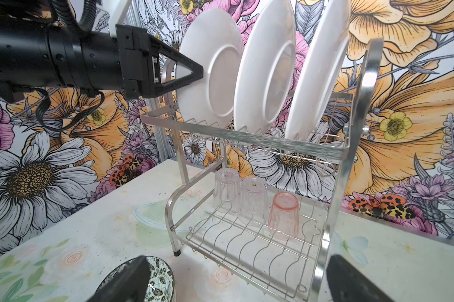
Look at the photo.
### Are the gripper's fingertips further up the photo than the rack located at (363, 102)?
No

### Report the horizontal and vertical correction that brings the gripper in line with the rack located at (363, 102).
Right: 0.135m, up: 0.054m

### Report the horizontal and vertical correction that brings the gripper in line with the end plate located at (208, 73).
Left: 0.042m, up: 0.075m

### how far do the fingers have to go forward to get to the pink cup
About 0.236m

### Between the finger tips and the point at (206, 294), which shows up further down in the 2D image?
The point at (206, 294)

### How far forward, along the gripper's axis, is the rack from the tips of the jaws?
About 0.135m

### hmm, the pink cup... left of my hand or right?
Right

